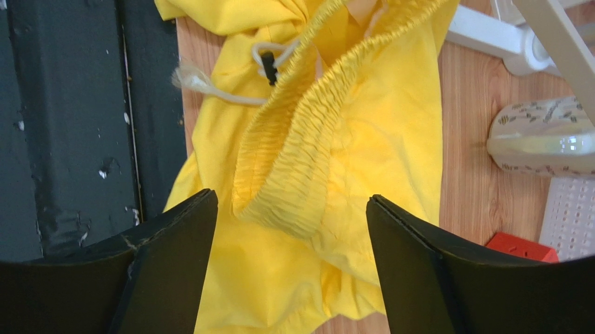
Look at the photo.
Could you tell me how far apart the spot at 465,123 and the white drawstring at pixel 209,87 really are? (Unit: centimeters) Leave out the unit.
29.3
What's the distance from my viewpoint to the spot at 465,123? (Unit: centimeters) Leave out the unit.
34.7
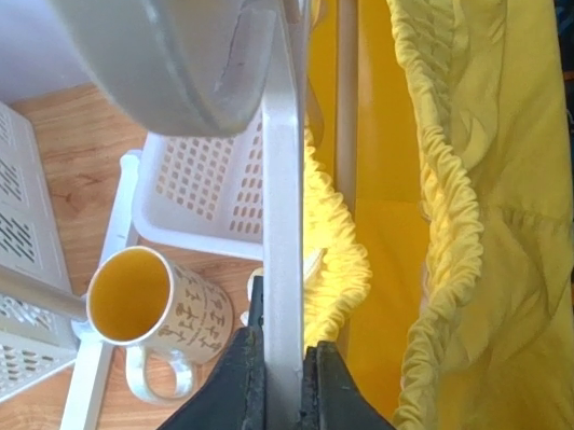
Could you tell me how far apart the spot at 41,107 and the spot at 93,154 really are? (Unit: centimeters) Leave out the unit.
12.2
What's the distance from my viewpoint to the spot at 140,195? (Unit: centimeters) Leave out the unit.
64.4
